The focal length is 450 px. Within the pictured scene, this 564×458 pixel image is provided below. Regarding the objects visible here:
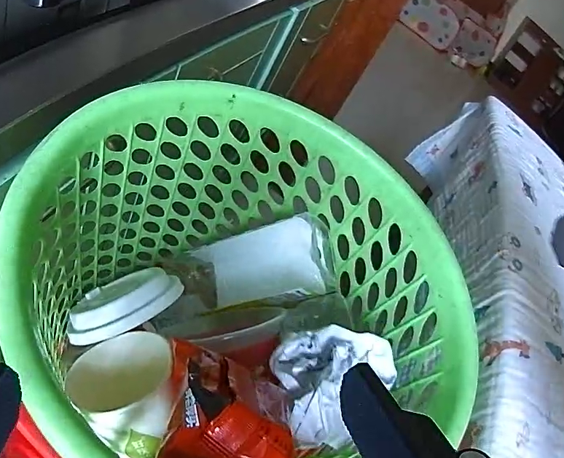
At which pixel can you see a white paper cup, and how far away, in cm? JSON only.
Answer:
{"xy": [123, 385], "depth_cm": 21.6}

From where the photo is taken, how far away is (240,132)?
1.006 feet

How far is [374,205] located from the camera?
0.313m

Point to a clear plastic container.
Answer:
(265, 261)

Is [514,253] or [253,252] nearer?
[253,252]

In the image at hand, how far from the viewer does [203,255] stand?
348 millimetres

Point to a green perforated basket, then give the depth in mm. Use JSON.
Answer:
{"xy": [433, 301], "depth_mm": 273}

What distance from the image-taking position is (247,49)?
573mm

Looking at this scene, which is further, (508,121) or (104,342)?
(508,121)

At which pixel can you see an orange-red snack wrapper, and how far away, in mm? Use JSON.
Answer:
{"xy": [236, 443], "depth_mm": 164}

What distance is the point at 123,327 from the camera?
0.880 feet

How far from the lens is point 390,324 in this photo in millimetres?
299

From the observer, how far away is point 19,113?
0.237m

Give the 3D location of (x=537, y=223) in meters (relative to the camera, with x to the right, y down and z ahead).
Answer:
(0.282, -0.009, 0.434)

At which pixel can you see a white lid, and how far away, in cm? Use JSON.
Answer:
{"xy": [127, 312], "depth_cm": 27.3}

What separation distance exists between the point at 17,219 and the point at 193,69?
13.37 inches

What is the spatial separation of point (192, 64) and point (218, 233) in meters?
0.197

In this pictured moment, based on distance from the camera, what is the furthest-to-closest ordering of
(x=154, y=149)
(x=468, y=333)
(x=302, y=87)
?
(x=302, y=87) > (x=154, y=149) > (x=468, y=333)

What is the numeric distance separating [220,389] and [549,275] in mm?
353

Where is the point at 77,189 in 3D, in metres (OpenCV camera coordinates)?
(-0.112, -0.023, 0.231)

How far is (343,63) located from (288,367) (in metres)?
1.011

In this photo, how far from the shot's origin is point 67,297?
0.279 meters
